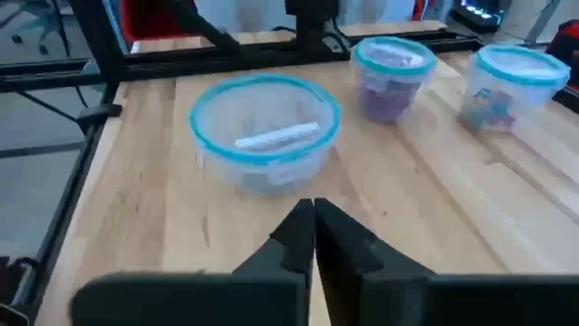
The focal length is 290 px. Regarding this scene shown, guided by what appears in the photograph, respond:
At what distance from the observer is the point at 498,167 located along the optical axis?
37.2 centimetres

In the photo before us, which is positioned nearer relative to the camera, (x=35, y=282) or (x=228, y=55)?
(x=35, y=282)

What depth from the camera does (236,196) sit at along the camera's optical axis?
1.084 feet

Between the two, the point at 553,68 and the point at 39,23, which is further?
the point at 39,23

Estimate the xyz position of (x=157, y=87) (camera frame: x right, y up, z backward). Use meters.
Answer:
(-0.221, 0.129, -0.489)

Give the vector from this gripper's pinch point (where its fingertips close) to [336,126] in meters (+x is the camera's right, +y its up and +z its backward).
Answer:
(0.037, 0.057, -0.189)

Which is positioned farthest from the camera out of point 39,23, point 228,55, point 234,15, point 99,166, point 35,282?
point 39,23

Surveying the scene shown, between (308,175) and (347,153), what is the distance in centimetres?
7.9

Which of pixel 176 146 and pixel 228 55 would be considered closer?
pixel 176 146

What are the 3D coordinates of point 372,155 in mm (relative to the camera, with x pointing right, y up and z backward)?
(109, 11, -385)

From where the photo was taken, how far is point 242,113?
0.346 metres

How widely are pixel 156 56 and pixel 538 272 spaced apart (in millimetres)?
622

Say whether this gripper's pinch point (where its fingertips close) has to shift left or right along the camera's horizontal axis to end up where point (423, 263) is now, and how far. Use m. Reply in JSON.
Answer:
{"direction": "right", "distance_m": 0.116}

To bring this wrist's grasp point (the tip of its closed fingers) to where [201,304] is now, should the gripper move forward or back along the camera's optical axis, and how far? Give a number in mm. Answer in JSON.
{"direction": "back", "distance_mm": 75}

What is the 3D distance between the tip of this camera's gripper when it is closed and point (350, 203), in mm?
227

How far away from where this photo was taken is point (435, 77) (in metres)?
0.541

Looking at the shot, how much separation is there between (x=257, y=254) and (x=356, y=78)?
387 mm

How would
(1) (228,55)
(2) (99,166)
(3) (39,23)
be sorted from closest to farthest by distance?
(2) (99,166) < (1) (228,55) < (3) (39,23)

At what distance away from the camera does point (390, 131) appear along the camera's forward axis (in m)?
0.422

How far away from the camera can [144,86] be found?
0.490 metres

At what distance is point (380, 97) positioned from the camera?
0.396 metres

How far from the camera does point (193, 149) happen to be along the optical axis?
15.13 inches

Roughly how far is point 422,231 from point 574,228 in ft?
0.512

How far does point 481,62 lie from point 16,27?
11.734 feet

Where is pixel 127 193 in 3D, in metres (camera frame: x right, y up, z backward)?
(-0.184, -0.033, -0.330)

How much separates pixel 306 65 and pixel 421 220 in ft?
1.208

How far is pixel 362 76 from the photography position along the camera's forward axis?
392 mm
